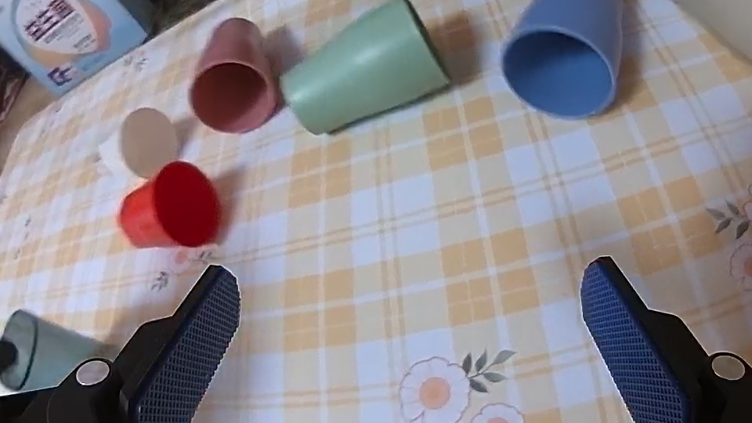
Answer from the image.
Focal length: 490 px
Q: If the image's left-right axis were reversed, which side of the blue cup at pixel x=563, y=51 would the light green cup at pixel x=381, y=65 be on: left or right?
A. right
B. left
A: A
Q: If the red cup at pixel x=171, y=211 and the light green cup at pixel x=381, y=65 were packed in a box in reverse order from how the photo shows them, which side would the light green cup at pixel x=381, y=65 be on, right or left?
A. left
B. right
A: A
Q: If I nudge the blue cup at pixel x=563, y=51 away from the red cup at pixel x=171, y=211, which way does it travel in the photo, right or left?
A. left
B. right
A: B
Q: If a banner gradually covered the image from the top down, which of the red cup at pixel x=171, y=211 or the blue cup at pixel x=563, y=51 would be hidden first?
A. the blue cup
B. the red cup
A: A
